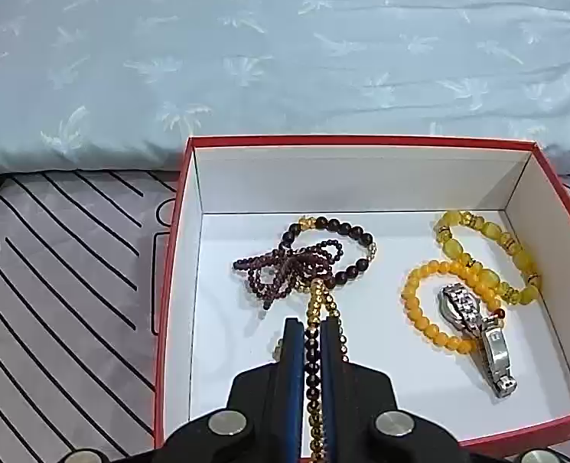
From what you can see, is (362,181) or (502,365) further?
(362,181)

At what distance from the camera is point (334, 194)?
0.30 metres

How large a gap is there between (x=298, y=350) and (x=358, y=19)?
0.42 metres

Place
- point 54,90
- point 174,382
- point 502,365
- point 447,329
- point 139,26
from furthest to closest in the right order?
point 139,26 → point 54,90 → point 447,329 → point 502,365 → point 174,382

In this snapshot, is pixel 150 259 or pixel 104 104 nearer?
pixel 150 259

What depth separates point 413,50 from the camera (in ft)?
1.33

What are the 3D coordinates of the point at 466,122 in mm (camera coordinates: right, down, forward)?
(138, -83, 334)

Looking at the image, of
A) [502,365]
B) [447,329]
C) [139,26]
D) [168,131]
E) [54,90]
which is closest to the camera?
[502,365]

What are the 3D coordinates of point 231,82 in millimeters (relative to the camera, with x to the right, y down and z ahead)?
(-43, -116, 353)

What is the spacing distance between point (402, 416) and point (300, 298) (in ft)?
0.64

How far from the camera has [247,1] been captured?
45.5 centimetres

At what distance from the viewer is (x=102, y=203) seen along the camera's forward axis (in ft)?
1.03

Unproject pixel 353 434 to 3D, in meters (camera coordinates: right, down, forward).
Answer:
(0.012, 0.036, 0.078)

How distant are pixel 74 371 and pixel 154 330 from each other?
0.05m

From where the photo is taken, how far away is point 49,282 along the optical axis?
26.9 cm

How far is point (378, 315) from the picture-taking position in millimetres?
266

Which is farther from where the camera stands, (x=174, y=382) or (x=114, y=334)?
(x=114, y=334)

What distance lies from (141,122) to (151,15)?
179 mm

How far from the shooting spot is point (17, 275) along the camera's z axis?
0.27 m

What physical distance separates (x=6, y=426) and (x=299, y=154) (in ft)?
0.76

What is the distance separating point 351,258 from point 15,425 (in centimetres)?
22.3

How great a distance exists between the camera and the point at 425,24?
0.45 m

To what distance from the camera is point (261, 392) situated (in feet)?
0.30
